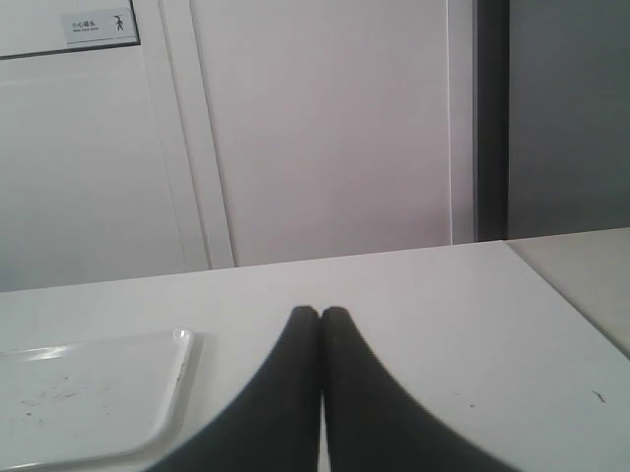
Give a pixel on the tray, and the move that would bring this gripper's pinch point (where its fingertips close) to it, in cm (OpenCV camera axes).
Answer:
(88, 394), offset (-21.4, 14.0, 34.5)

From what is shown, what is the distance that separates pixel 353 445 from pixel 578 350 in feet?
1.605

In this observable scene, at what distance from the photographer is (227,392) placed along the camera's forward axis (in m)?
0.452

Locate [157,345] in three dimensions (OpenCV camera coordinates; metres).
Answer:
(-0.173, 0.145, 0.538)

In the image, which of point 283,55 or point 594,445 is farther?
point 283,55

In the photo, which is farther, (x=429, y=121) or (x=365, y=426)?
(x=429, y=121)

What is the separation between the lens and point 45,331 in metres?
0.589

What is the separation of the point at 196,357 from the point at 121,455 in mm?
133

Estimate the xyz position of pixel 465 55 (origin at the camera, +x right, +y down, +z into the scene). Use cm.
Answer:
(23.4, -24.6, 75.7)

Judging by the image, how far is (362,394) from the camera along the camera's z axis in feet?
0.258

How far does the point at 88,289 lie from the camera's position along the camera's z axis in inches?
27.35

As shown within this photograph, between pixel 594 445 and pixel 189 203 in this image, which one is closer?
pixel 594 445

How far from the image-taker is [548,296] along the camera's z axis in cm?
57.5

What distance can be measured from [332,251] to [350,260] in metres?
0.136

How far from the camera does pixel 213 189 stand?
818 mm

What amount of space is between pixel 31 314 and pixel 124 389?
10.02 inches

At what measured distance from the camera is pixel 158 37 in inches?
29.51

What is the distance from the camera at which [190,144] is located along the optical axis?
0.796m
